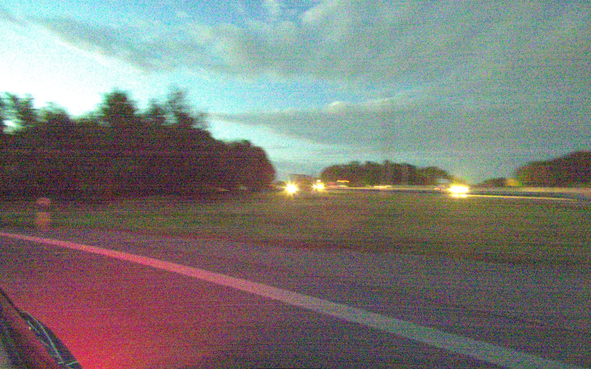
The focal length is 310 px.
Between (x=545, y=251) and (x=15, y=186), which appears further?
(x=15, y=186)

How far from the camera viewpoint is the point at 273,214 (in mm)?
13877

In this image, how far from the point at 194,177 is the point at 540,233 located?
18.9 meters

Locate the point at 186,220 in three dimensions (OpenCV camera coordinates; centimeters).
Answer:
(-437, 148, 1286)

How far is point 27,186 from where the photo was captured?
18487 mm

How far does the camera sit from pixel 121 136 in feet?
69.2

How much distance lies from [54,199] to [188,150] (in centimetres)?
808

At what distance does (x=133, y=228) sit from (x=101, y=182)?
10.9m

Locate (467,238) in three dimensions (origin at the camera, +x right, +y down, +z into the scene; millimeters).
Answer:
(3864, 1167, 6735)

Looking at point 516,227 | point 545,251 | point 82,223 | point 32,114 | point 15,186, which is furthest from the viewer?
point 32,114

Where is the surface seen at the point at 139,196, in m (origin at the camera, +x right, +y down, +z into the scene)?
(-9.46, 0.80, 19.18)

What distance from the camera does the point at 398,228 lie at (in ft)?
28.9

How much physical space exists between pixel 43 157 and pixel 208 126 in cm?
1036

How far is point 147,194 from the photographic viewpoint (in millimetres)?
19612

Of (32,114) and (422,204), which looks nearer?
(422,204)

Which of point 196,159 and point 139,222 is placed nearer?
point 139,222

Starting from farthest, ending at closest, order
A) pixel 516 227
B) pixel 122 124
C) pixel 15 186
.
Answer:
pixel 122 124, pixel 15 186, pixel 516 227

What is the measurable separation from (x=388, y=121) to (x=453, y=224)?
21919 mm

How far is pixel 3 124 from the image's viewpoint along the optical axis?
26.6 metres

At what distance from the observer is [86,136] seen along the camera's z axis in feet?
64.9

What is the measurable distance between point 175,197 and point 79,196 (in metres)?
5.35

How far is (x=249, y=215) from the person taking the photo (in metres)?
13.9

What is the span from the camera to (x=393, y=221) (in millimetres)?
10455
